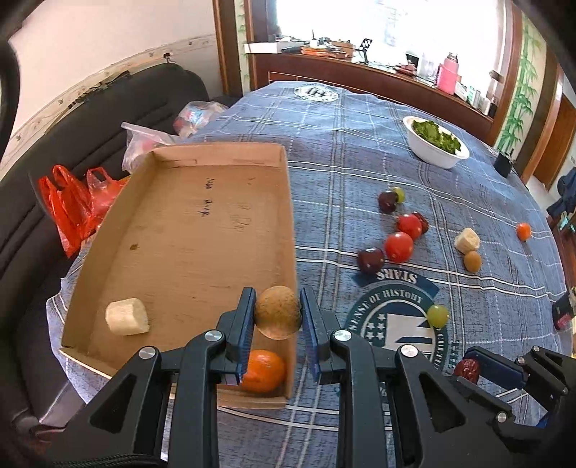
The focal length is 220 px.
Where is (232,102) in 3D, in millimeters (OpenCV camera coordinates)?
(-254, -759, 1082)

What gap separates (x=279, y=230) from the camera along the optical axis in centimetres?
24.2

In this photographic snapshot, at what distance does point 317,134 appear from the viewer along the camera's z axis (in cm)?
38.3

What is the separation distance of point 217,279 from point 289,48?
42.00 inches

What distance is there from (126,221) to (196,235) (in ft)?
0.341

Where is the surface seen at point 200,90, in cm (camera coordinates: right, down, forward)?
(-44.4, -84.4, 102.9)

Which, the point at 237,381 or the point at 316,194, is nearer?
the point at 237,381

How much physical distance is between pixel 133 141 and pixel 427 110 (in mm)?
1191

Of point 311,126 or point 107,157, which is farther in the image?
point 107,157

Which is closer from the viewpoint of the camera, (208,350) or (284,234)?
(208,350)

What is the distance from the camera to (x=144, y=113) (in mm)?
830

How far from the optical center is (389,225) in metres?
0.250

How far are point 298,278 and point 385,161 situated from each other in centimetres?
25.6

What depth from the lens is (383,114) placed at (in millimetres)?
477

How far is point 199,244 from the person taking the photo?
8.94 inches

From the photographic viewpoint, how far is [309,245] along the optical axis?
23.5 cm

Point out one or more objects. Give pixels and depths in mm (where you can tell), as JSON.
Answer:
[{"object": "brown round fruit", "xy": [278, 311], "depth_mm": 104}, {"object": "dark sofa", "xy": [90, 119]}, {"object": "small orange", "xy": [524, 230]}, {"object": "cardboard tray", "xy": [202, 230], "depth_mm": 238}]

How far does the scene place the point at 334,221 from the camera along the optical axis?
25.5 centimetres
